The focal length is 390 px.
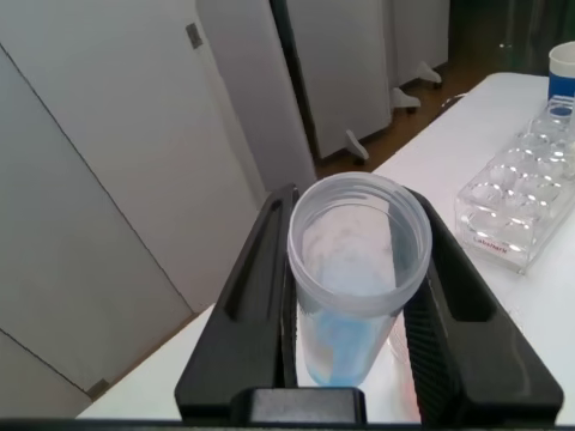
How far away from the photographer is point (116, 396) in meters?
0.40

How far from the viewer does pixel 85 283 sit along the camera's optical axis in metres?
1.11

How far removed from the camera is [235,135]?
0.94 metres

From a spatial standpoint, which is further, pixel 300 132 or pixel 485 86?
pixel 300 132

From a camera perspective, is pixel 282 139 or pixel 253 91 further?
pixel 282 139

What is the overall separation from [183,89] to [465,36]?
219.4 centimetres

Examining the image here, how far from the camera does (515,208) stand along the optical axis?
14.56 inches

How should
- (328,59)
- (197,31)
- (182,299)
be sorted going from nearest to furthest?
(197,31) < (182,299) < (328,59)

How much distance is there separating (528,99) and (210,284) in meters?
1.03

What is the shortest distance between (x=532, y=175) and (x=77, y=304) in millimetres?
1152

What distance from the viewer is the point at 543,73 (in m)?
1.58

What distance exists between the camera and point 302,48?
1486mm

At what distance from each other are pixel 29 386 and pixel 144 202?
58.7 centimetres

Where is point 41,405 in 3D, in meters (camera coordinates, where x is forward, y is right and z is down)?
(1.120, -0.693, 0.536)

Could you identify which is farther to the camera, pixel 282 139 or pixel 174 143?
pixel 282 139

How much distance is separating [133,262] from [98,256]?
104 millimetres

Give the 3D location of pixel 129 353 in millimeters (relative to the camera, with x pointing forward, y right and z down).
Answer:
(1297, -516, 455)

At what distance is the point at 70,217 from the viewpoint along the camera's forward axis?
1019mm

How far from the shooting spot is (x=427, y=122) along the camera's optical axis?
6.225 ft

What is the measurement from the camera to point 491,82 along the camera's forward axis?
2.243 feet

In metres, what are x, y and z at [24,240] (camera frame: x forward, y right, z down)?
(0.970, -0.640, 0.060)

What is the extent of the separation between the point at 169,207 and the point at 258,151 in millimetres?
332

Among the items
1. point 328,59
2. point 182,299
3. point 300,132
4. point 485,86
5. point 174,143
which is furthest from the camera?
point 328,59
